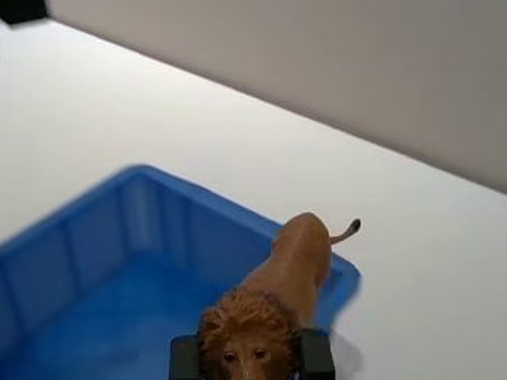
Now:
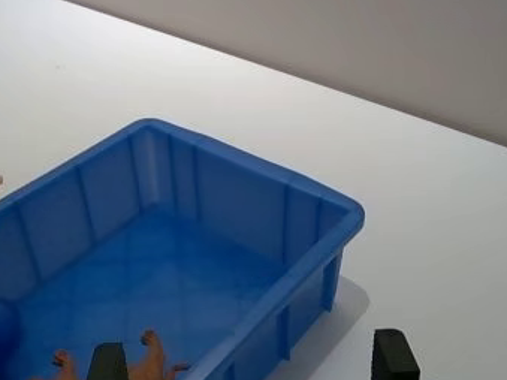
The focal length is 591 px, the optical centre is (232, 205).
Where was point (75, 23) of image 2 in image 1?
[65, 46]
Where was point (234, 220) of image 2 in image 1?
[225, 272]
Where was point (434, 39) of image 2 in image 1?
[431, 82]
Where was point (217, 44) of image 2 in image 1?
[210, 74]
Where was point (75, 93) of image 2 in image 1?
[63, 123]
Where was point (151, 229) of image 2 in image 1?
[140, 278]
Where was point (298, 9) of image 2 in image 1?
[293, 44]
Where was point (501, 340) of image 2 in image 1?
out of view
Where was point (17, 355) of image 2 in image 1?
out of view
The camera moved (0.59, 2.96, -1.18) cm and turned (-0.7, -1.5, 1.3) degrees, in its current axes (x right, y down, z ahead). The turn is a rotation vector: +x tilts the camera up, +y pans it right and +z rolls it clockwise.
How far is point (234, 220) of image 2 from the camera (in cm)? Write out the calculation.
Match in image 1: (225, 272)
Lens distortion: small
With the camera's turn undone = (225, 272) rotated by (0.7, 1.5, -1.3) degrees = (242, 265)
Parallax in y = 265 − 220 = 45 px
Pixels from centre = 265 − 205 = 60 px
Depth = (focal length × move down − pixels from centre × move ahead) ÷ parallax = (591 × 2.96 − 60 × (-1.18)) ÷ 45 = (1749.36 − (-70.8)) ÷ 45 = 1820.16 ÷ 45 = 40.4 cm
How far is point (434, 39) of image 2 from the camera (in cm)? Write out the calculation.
Match in image 1: (431, 82)
Lens distortion: small
With the camera's turn undone = (431, 82) rotated by (0.7, 1.5, -1.3) degrees = (446, 69)
Parallax in y = 69 − 39 = 30 px
Pixels from centre = 69 − 205 = -136 px
Depth = (focal length × move down − pixels from centre × move ahead) ÷ parallax = (591 × 2.96 − (-136) × (-1.18)) ÷ 30 = (1749.36 − 160.48) ÷ 30 = 1588.88 ÷ 30 = 53.0 cm
